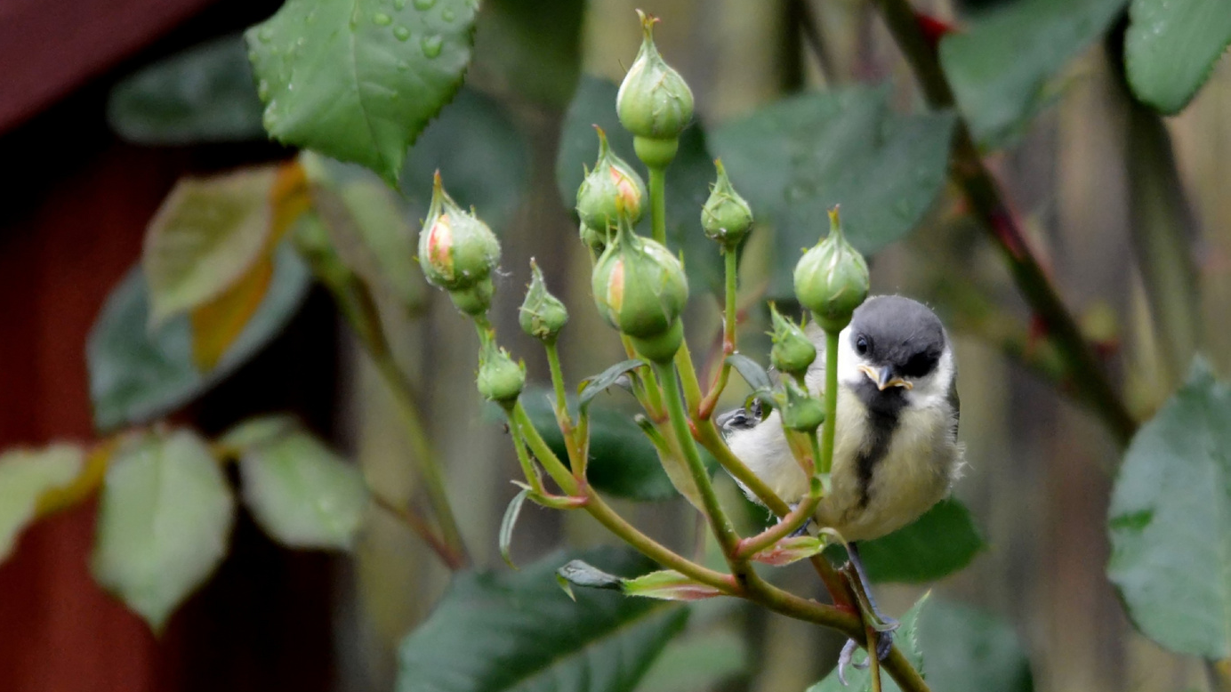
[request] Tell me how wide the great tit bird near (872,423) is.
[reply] 1.9 inches
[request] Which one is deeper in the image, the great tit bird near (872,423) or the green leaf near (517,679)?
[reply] the great tit bird
